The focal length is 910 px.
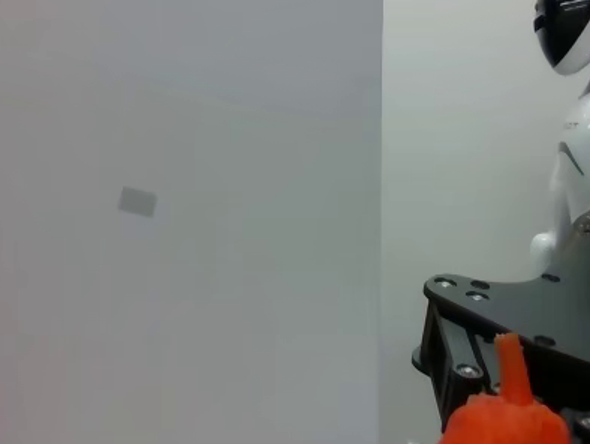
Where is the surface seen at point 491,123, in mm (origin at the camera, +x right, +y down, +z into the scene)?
(550, -276, 2612)

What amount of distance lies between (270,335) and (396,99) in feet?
6.367

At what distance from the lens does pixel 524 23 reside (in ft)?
8.442

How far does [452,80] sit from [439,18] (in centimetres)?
17.5

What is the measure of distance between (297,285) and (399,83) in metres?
1.936

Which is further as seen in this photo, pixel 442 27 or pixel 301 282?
pixel 442 27

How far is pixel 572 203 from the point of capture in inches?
80.34

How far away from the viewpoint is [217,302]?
0.763 m

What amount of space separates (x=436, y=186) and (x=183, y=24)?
1989 millimetres

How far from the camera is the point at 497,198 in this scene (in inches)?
104.57

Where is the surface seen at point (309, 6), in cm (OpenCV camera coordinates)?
(1.1, -17.3, 73.6)

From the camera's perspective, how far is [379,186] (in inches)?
29.17

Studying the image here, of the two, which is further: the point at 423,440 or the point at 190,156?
the point at 423,440

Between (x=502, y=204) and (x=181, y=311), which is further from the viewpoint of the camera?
(x=502, y=204)

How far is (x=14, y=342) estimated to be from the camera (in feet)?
2.547

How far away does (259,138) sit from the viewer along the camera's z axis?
2.452 ft

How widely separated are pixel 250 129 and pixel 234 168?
1.37 inches

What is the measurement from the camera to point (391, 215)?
2701mm

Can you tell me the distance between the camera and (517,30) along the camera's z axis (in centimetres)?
257.6

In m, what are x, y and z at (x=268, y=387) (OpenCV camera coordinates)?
(-0.022, 0.139, 0.767)

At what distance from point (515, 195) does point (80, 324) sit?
80.64 inches
